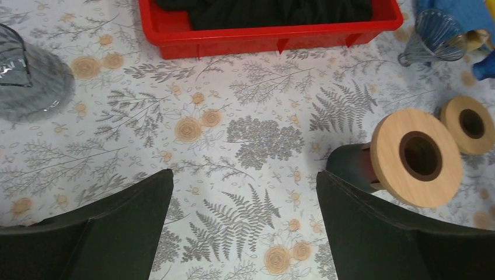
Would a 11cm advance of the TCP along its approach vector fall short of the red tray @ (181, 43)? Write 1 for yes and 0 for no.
1

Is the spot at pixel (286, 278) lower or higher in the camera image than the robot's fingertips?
lower

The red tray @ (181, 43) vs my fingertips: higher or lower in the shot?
higher

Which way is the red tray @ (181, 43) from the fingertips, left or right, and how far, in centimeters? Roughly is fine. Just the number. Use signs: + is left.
9

